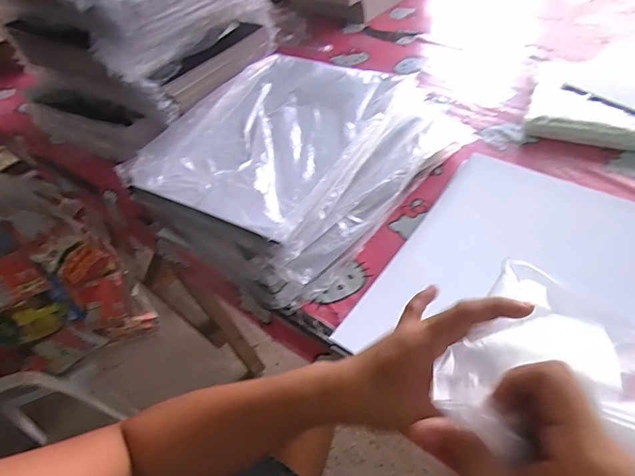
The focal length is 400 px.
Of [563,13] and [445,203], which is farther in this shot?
[563,13]

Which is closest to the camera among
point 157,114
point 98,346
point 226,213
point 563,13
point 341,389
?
point 341,389

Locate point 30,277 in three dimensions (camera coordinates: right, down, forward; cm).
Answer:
(-67.2, 9.1, 93.9)

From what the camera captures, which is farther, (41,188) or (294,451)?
(41,188)

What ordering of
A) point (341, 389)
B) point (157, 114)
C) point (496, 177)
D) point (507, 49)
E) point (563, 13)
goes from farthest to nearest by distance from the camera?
point (507, 49) > point (563, 13) > point (157, 114) > point (496, 177) > point (341, 389)

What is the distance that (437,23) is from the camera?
179.3 centimetres

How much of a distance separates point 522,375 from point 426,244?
1.062 feet

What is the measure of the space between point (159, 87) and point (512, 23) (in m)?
1.61

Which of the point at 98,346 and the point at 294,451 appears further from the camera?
the point at 98,346

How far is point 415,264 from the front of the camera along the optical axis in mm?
500

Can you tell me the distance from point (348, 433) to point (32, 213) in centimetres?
106.1

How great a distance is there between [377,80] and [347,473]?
1018 millimetres

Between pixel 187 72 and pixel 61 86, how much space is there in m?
0.30

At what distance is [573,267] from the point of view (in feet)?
1.57

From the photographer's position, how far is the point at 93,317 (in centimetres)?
102.8

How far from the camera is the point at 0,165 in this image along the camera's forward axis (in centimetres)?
128.9

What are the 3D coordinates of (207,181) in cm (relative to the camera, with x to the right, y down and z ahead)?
(-14.7, -7.6, 53.8)

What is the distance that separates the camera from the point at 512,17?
163.5 centimetres

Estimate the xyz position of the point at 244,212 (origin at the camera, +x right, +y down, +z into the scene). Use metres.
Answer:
(-0.090, -0.031, 0.492)

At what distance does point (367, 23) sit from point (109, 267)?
911mm

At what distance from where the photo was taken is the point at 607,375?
0.21 metres

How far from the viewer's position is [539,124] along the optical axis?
635 mm

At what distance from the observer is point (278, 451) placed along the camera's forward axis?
1.875 feet
